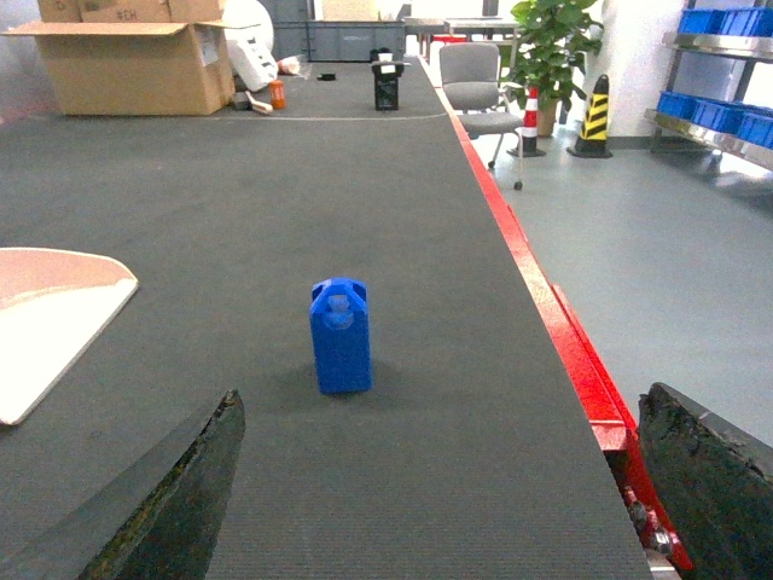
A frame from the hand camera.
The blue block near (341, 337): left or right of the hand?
In the photo, the blue block near (341, 337) is found to the left of the gripper.
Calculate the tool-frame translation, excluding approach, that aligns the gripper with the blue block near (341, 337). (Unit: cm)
The alignment correction needed for the blue block near (341, 337) in the gripper frame is 5.5cm to the left and 15.0cm down.
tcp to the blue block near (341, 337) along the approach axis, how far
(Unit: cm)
The approach-axis offset between the TCP and the blue block near (341, 337) is 24.1cm.
